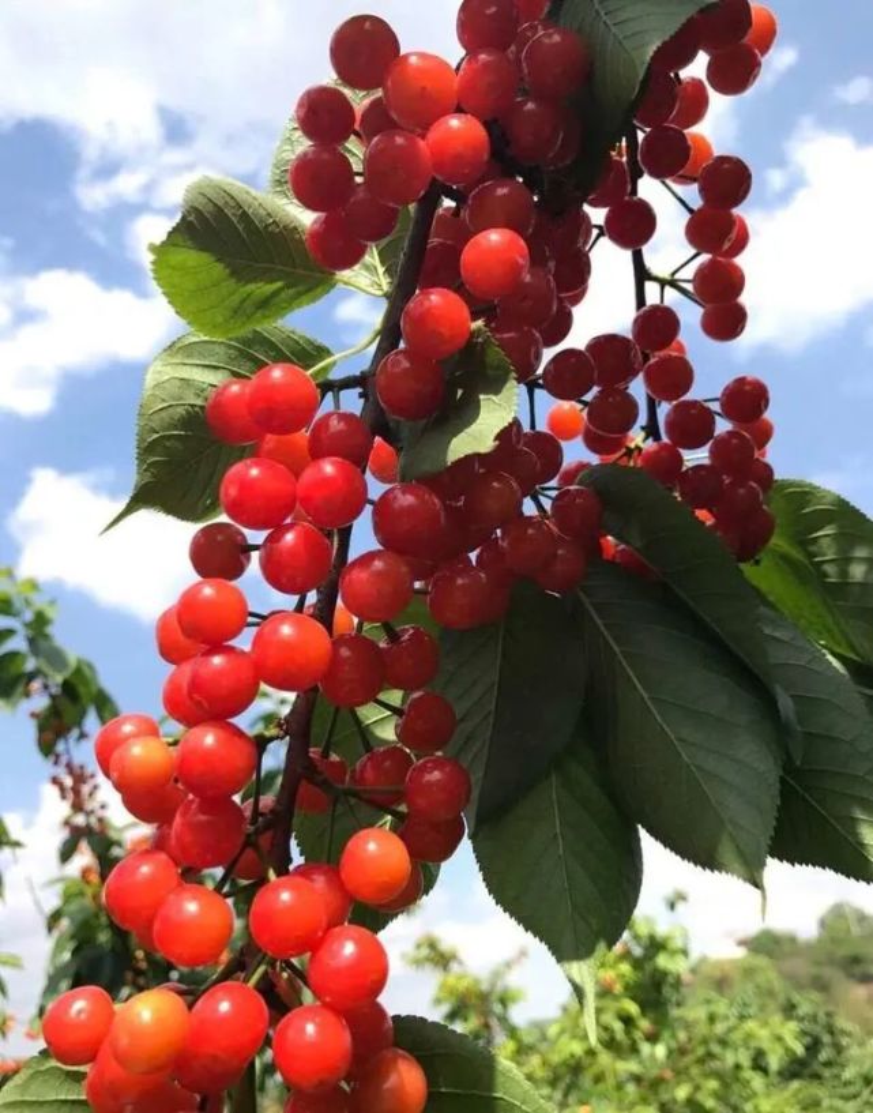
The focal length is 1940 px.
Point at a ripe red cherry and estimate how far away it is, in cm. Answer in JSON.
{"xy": [347, 967], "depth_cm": 44.4}
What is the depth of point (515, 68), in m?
0.540
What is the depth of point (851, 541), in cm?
62.4
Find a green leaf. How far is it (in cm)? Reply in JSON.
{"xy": [681, 725], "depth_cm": 51.5}
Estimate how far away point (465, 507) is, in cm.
51.1
